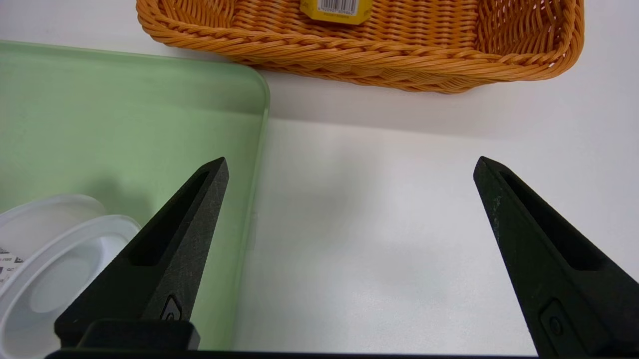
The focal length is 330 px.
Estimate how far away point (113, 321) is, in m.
0.056
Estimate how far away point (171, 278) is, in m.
0.073
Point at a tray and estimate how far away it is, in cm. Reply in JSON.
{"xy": [125, 129], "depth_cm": 28.7}
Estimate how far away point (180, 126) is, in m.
0.287
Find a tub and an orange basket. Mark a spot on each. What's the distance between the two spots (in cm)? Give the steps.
Tub: at (60, 259), depth ≈ 19.0 cm
Orange basket: at (400, 50), depth ≈ 20.4 cm
Offset in the image plane ≈ 24.2 cm
Depth offset = 20.4 - 19.0 = 1.4 cm
Straight-line distance = √(offset in the image plane² + depth offset²) = √(24.2² + 1.4²) = 24.2 cm
